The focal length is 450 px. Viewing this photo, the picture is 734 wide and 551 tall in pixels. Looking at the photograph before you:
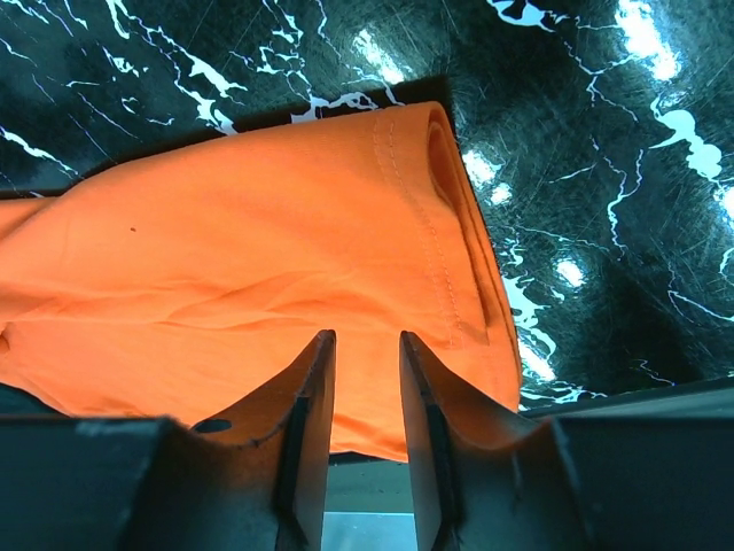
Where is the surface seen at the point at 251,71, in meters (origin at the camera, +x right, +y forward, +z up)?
(-0.042, 0.157, 0.074)

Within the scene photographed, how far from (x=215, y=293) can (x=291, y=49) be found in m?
0.15

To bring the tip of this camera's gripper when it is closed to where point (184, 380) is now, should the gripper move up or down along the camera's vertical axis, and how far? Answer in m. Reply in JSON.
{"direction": "down", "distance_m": 0.068}

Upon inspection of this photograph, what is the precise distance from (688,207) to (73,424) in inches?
7.03

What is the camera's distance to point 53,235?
0.25 metres

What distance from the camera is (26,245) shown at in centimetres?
26.3

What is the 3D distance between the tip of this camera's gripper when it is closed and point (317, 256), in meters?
0.07

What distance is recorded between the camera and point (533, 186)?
16.1 centimetres

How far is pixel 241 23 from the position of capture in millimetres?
146

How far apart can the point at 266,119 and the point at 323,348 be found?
9.7 centimetres

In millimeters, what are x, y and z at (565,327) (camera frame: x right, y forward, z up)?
(92, 213, -22)

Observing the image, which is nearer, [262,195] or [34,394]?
[262,195]

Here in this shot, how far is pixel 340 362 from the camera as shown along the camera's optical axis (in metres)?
0.29

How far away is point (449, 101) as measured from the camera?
0.15m

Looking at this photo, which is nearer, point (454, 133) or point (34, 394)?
point (454, 133)

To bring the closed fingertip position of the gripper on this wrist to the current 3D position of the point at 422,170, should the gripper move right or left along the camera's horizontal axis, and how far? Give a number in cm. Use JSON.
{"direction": "right", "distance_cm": 1.9}

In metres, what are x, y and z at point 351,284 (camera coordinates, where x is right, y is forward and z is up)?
(-0.010, 0.215, -0.002)

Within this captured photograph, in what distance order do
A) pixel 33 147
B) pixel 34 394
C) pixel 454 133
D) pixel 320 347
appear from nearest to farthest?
1. pixel 320 347
2. pixel 454 133
3. pixel 33 147
4. pixel 34 394

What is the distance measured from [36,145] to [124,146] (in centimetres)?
5.5

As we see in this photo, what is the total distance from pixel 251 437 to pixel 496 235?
0.14 meters

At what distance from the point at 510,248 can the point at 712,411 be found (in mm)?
151

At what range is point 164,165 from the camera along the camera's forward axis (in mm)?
194

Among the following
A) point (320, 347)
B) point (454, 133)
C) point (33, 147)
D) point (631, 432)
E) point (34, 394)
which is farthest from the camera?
point (34, 394)

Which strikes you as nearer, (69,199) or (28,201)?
(69,199)

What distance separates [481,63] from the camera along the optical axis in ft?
0.44

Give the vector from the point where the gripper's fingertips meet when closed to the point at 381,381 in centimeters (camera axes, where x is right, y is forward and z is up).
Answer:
(0.8, 15.0, -4.8)

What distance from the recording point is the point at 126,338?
350mm
